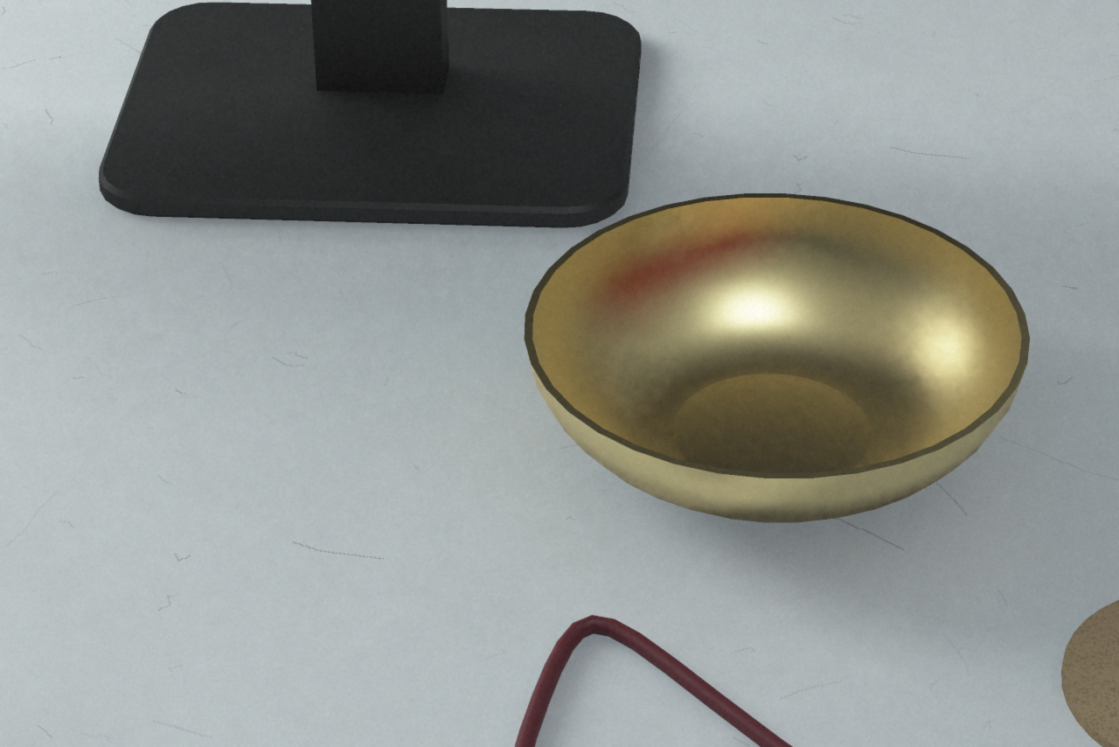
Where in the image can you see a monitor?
(378, 115)

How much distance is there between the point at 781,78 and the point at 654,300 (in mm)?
216

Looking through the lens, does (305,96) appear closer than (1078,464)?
No

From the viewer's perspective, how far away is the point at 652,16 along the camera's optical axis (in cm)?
138.1

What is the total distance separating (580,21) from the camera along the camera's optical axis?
1.357 meters

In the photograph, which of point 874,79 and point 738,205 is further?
point 874,79

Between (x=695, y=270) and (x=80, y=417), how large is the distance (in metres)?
0.239

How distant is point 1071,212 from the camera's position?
1241mm

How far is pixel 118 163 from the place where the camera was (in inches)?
49.66

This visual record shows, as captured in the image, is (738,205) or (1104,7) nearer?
(738,205)

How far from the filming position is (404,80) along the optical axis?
4.274 feet

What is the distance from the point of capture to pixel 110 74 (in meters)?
1.342

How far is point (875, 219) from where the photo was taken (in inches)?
45.28

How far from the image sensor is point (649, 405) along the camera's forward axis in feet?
3.693

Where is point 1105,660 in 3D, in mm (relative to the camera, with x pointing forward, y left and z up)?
(1007, -181, -95)

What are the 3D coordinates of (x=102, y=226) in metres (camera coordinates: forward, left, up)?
(1.240, 0.187, 0.060)

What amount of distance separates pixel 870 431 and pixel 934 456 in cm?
8.7
